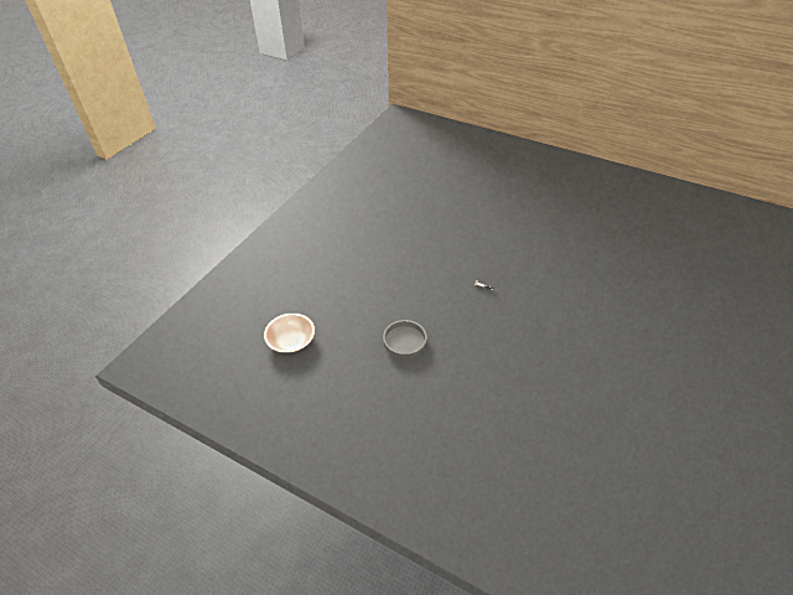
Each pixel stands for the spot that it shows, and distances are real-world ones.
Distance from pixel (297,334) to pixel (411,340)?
approximately 18.3 centimetres
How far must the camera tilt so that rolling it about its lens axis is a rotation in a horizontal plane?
approximately 43 deg
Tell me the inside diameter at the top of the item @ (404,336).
approximately 6.3 centimetres
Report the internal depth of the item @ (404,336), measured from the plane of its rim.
approximately 1.1 centimetres
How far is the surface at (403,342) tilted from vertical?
approximately 90 deg
